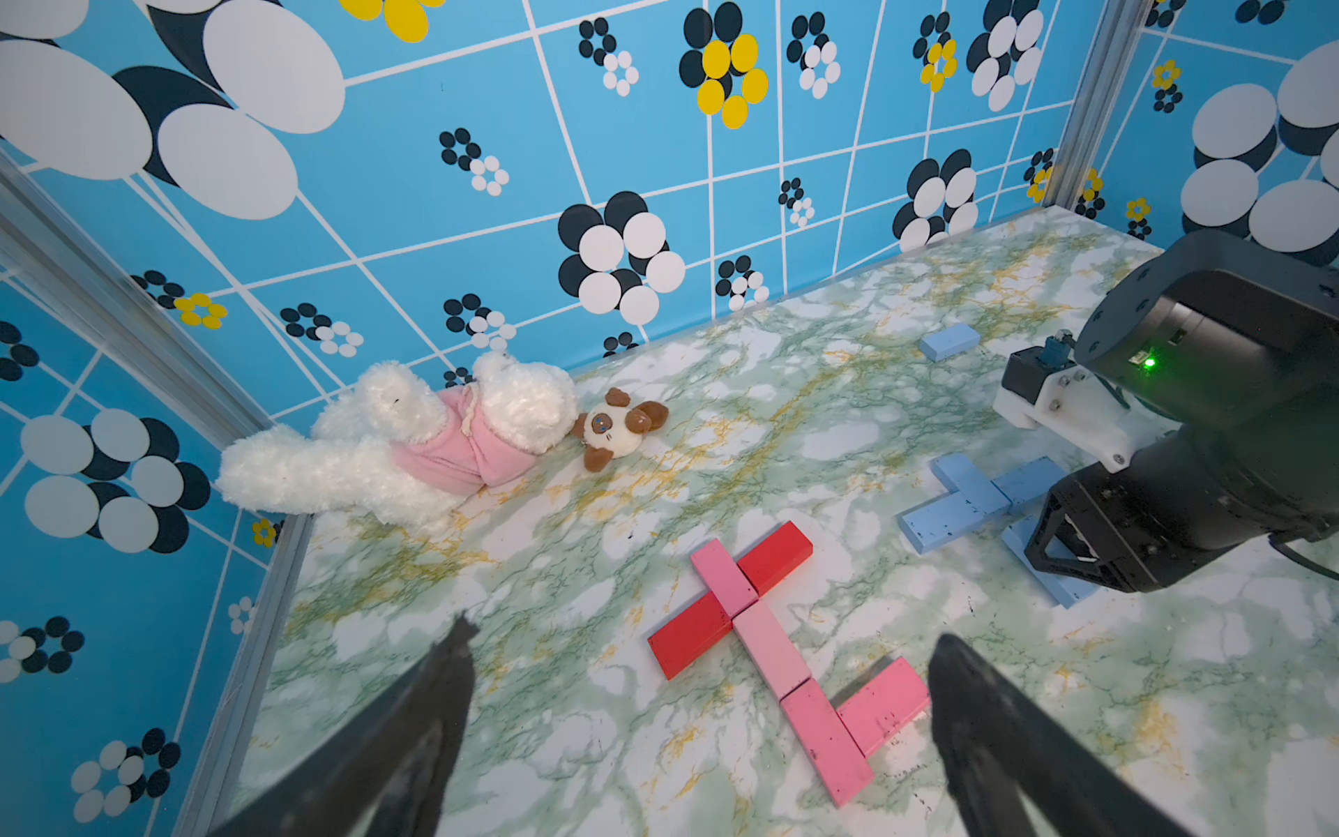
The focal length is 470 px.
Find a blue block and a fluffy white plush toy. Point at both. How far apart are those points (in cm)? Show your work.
Blue block: pixel (950, 341), depth ≈ 55.2 cm
Fluffy white plush toy: pixel (402, 451), depth ≈ 40.4 cm
Offset in the image plane ≈ 56.4 cm
Depth offset = 55.2 − 40.4 = 14.8 cm
Straight-line distance = √(offset in the image plane² + depth offset²) = √(56.4² + 14.8²) = 58.3 cm
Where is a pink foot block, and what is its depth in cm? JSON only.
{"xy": [890, 702], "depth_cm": 31.6}
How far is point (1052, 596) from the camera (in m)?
0.359
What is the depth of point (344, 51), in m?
0.405
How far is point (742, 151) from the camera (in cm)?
58.8
